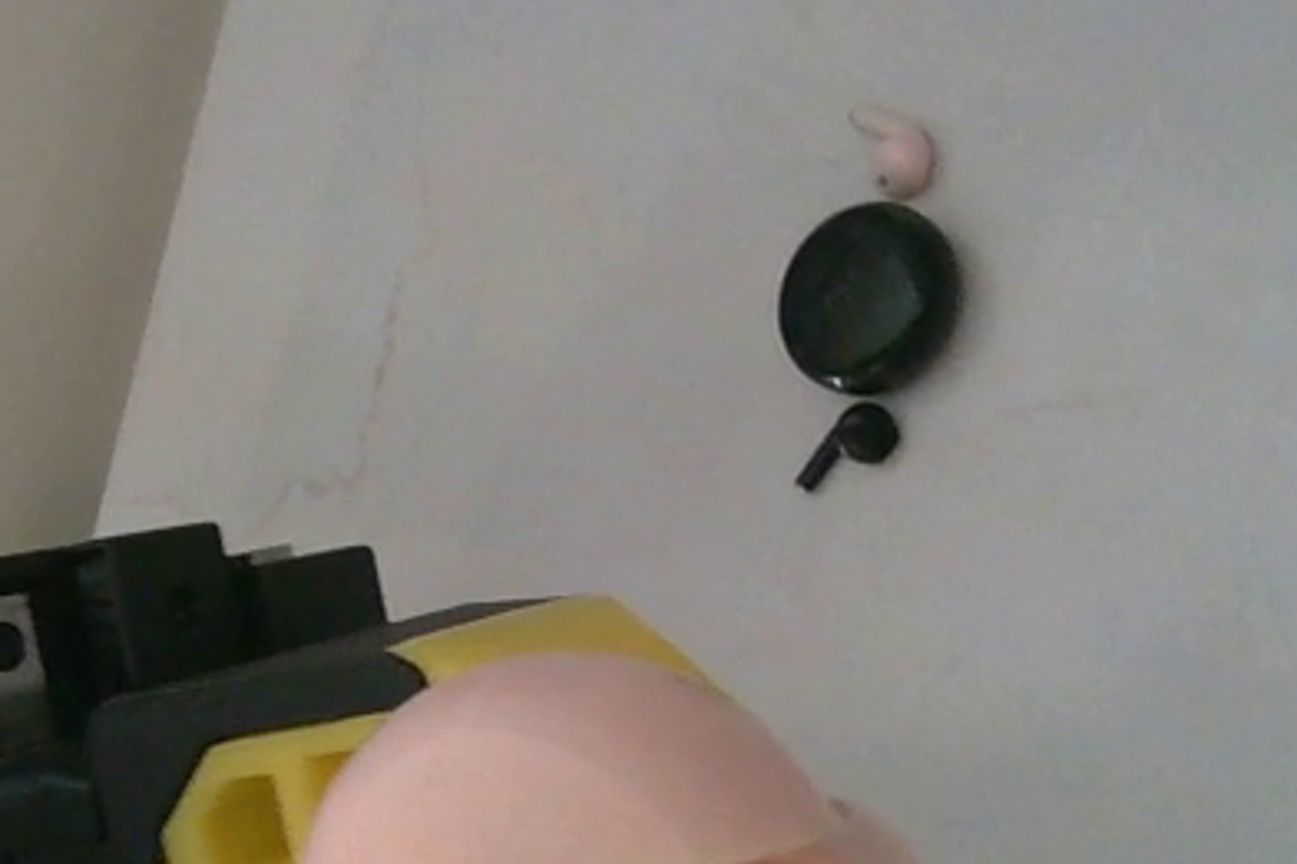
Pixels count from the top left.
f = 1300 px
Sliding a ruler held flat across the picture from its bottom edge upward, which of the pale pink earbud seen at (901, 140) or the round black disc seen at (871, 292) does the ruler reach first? the round black disc
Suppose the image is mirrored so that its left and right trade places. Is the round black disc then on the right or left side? left
